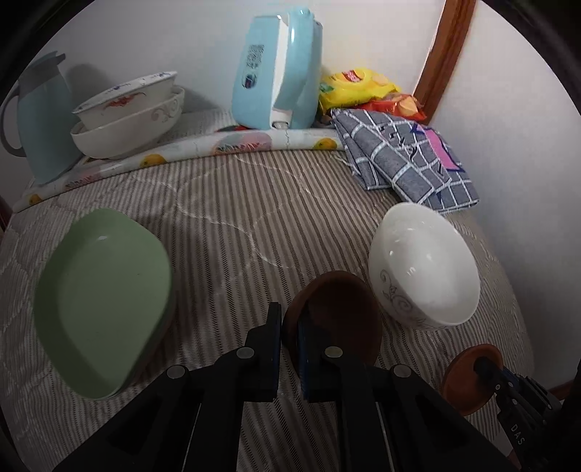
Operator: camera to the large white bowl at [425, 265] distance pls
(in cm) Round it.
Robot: Around 20 centimeters.
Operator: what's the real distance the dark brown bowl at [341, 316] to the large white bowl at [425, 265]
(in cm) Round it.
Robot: Just about 13 centimeters.
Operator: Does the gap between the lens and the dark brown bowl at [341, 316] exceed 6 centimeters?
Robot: Yes.
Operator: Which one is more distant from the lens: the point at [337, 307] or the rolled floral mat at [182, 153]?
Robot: The rolled floral mat at [182, 153] is further away.
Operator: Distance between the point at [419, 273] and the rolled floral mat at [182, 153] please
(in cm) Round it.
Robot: Somewhere around 32 centimeters.
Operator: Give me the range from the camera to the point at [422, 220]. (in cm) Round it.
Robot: The camera is 19 centimeters from the point at [422, 220].
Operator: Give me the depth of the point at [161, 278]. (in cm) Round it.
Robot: Roughly 13 centimeters from the viewpoint.
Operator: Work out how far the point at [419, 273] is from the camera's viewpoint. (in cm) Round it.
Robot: Close to 20 centimeters.
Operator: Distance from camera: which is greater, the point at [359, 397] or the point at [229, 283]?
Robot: Probably the point at [229, 283].
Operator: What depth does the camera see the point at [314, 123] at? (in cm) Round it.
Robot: 35 centimeters, roughly.
